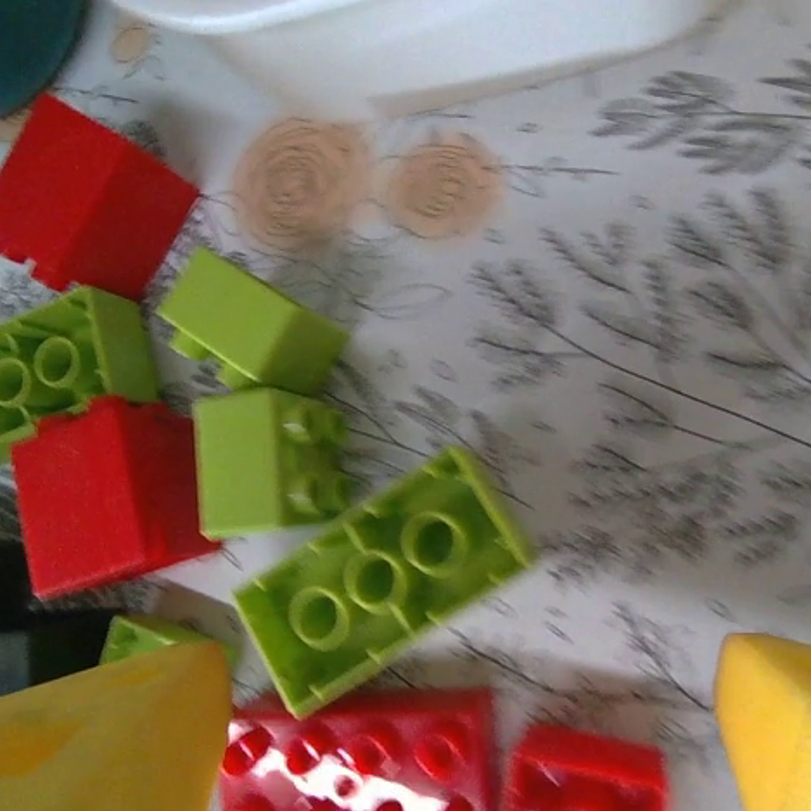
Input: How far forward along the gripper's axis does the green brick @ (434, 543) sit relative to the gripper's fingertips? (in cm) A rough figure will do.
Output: About 6 centimeters.
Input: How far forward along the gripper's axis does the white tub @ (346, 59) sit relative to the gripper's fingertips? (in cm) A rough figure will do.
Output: About 9 centimeters.
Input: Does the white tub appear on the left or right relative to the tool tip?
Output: Left.
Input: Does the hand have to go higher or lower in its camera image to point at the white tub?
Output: Up.
